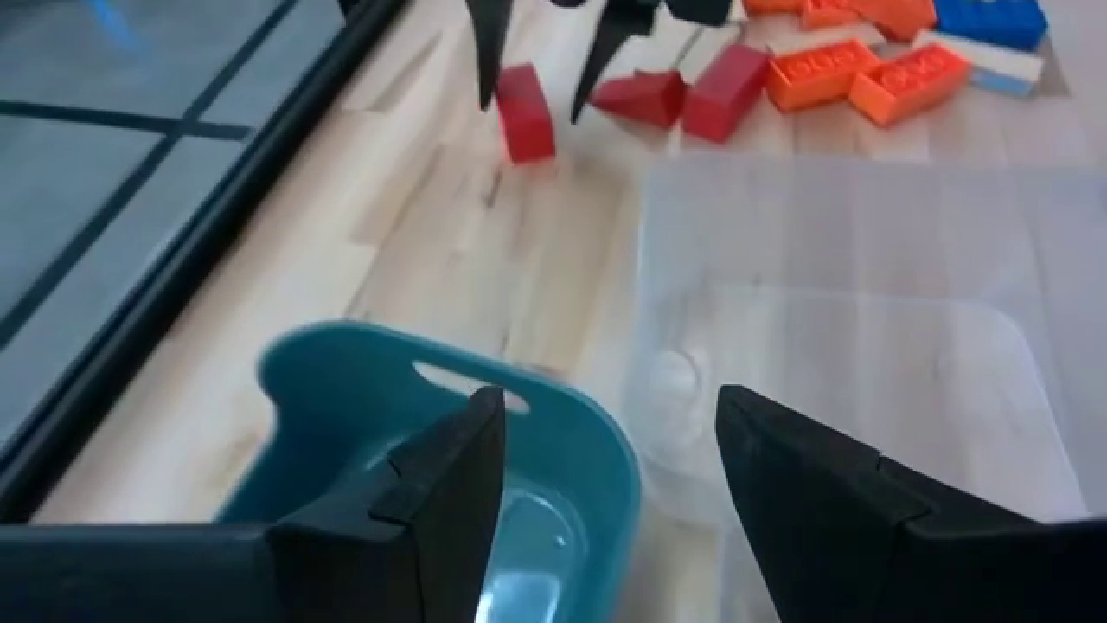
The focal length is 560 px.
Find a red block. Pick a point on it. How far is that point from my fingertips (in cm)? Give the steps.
Where the fingertips would meet: pixel (610, 415), depth ≈ 11.0 cm
Red block: pixel (521, 101), depth ≈ 35.0 cm
Forward = object depth − fingertip depth = 35.0 − 11.0 = 24.0 cm
Right of the fingertips ≈ -3.4 cm
Down from the fingertips ≈ -15.4 cm
Straight-line distance = √(forward² + right² + down²) = √(24.0² + (-3.4)² + (-15.4)²) = 28.7 cm
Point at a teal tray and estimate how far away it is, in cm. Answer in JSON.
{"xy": [355, 398], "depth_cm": 22.7}
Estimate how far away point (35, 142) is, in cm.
183.1
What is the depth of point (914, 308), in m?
0.28
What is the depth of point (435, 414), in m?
0.23
